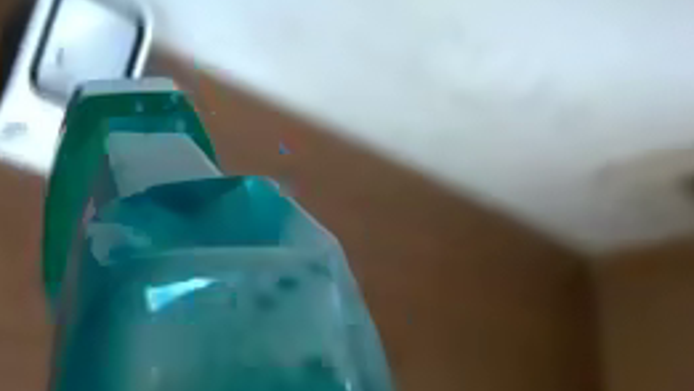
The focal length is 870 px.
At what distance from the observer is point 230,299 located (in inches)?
3.31

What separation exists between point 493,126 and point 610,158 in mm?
146

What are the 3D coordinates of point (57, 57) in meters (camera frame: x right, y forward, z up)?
(-0.195, 0.560, 0.093)

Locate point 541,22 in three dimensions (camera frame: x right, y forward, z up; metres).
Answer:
(0.149, 0.693, 0.136)

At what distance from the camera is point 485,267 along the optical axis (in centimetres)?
100.1

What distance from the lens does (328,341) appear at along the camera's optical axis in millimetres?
85

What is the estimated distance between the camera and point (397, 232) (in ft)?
2.948

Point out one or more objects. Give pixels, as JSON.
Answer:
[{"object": "scanner", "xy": [67, 65]}]

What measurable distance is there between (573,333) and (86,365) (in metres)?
1.077

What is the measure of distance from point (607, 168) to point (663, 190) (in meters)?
0.090

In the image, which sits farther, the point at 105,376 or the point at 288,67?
the point at 288,67

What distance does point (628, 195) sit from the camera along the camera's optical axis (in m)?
1.012

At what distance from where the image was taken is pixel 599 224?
1.096 m

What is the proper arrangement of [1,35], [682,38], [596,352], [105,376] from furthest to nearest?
[596,352] → [682,38] → [1,35] → [105,376]

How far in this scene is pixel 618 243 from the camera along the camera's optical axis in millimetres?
1156

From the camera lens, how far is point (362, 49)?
730mm

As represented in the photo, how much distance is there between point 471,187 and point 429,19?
0.344 metres

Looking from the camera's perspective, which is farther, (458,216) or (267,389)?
(458,216)
